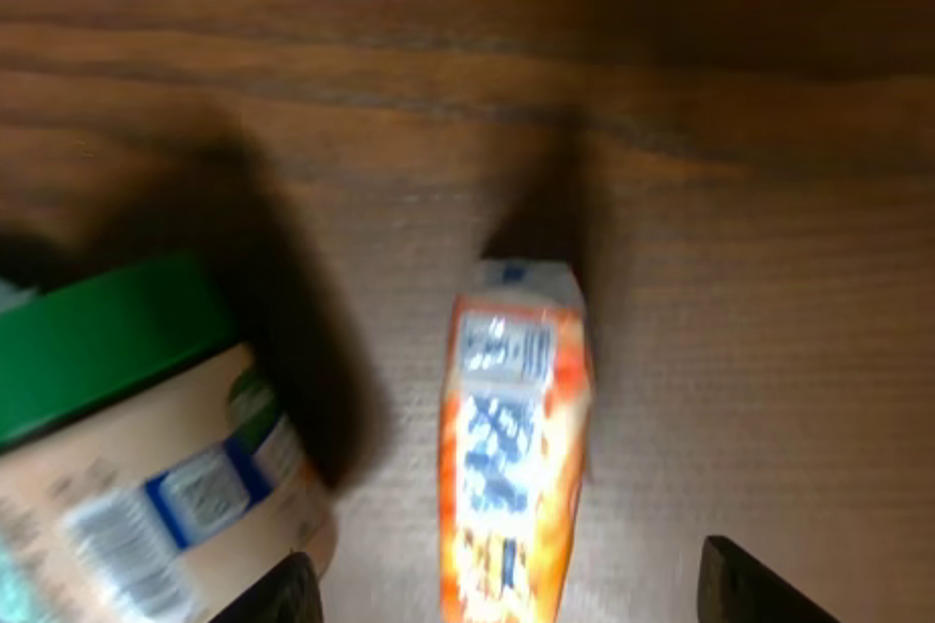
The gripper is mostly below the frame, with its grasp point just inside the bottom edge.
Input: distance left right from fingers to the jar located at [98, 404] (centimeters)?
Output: left: 7.8
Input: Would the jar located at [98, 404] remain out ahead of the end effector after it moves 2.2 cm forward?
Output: yes
